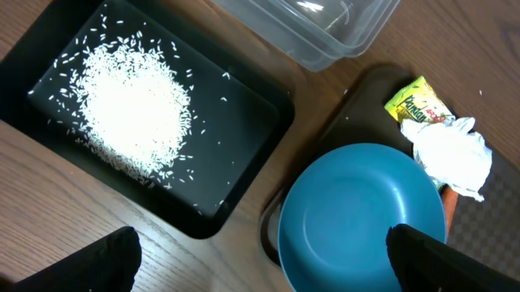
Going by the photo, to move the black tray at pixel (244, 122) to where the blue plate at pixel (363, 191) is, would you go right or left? right
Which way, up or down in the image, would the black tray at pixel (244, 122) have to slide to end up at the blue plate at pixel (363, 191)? down
